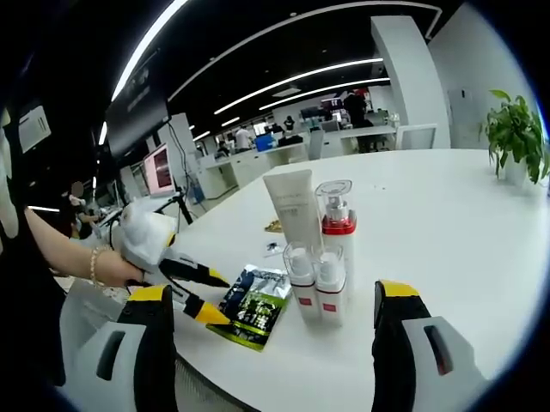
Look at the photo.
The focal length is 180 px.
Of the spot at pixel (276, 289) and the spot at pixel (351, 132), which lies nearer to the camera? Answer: spot at pixel (276, 289)
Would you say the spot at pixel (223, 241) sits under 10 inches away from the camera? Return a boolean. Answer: False
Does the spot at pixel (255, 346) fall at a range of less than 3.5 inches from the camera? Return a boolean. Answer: False
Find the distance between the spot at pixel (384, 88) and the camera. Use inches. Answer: 147.0
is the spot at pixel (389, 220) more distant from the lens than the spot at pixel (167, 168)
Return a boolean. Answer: False
